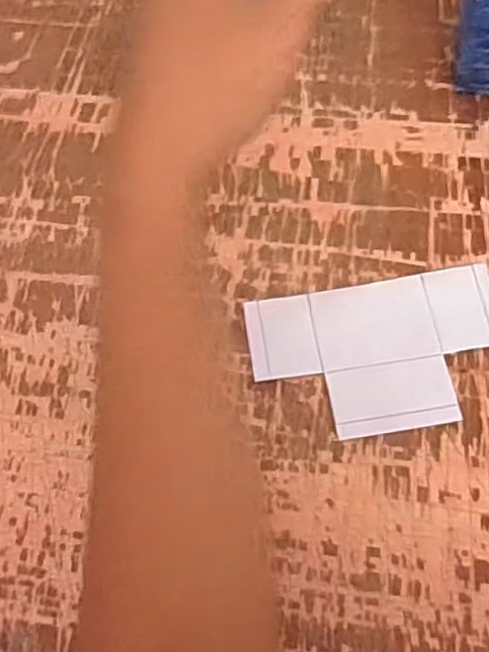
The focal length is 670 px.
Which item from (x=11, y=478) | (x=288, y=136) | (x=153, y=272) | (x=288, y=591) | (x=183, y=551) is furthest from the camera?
(x=288, y=136)

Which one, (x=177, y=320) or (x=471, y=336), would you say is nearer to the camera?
(x=177, y=320)

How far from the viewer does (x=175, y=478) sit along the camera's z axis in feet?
0.95

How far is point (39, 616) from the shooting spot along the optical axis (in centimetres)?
40.1

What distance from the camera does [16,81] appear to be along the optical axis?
0.58m

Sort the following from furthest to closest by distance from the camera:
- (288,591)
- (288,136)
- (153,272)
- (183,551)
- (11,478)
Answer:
(288,136)
(11,478)
(288,591)
(183,551)
(153,272)

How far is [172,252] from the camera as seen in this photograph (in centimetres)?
26.7

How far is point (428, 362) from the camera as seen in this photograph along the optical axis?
44.3 cm

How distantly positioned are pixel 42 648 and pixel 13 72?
461 millimetres

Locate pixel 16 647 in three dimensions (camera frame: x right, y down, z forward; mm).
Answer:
(-130, 184, 394)

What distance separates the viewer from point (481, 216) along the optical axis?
1.614ft

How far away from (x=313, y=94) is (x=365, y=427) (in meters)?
0.29

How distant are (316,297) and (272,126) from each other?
0.551 ft

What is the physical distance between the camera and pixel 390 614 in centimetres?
38.6

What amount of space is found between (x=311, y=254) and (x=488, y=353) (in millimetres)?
141

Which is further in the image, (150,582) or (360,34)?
(360,34)

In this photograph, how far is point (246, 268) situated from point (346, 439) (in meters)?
0.14

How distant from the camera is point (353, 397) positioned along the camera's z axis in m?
0.44

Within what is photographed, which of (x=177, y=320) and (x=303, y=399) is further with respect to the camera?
(x=303, y=399)

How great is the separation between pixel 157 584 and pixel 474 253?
1.056 feet

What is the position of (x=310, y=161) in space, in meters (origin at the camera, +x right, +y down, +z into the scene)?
(0.053, -0.131, 0.528)

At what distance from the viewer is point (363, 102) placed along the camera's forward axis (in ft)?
1.80

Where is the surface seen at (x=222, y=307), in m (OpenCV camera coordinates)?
(-0.015, -0.014, 0.474)
